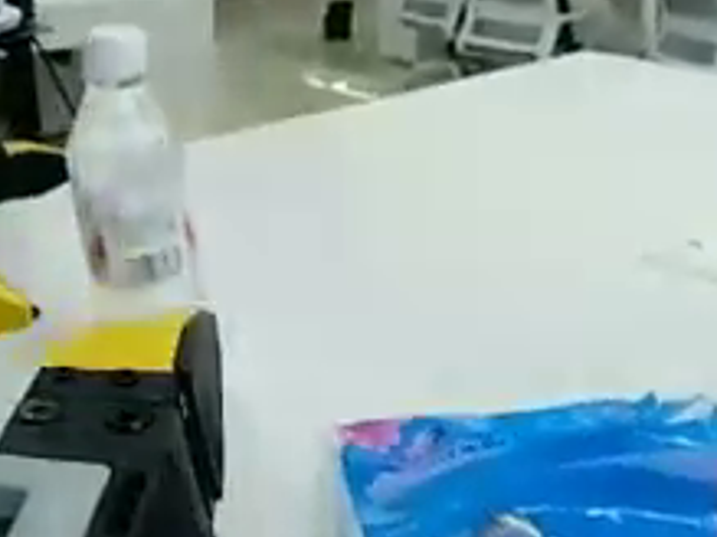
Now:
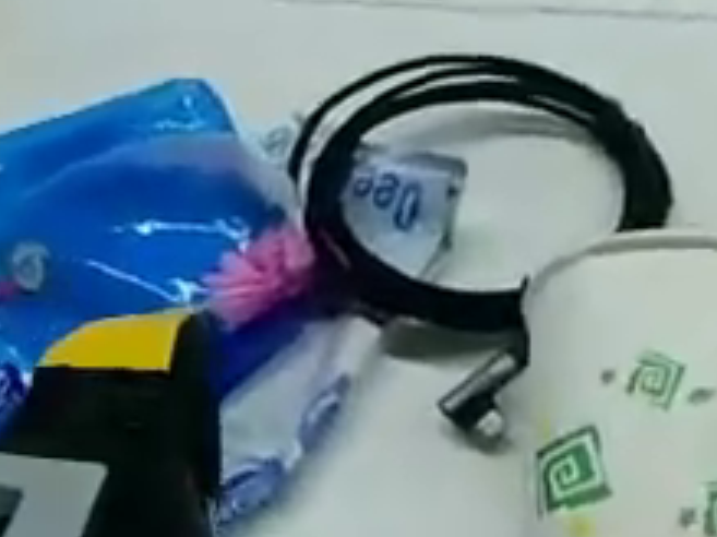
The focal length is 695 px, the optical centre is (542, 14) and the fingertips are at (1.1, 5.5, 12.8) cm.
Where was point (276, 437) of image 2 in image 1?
out of view
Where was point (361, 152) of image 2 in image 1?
out of view
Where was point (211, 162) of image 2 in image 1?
[714, 474]
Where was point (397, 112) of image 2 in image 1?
out of view
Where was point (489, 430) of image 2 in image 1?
out of view
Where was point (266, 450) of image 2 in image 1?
out of view
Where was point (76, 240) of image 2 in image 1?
[562, 523]
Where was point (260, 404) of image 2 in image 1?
out of view
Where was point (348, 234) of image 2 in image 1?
out of view
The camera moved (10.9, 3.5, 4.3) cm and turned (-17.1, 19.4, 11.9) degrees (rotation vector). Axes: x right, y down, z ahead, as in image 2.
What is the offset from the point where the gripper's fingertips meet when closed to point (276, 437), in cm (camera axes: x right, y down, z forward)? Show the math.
In image 1: out of view, so can't triangulate
Depth by eye ≈ 15.0 cm
Right of the camera ≈ -7.1 cm
Down from the camera ≈ 11.3 cm
From the fingertips = (right, down, depth) - fingertips = (-7.1, 11.3, 15.0) - (1.1, 5.5, 12.8) = (-8.2, 5.8, 2.2) cm
Between the fingers? no
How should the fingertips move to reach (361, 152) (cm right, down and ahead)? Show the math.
In image 1: out of view, so can't triangulate
Depth by eye ≈ 24.1 cm
Right of the camera ≈ -6.5 cm
Down from the camera ≈ 5.0 cm
From the fingertips = (right, down, depth) - fingertips = (-6.5, 5.0, 24.1) - (1.1, 5.5, 12.8) = (-7.6, -0.5, 11.3) cm
Between the fingers? no
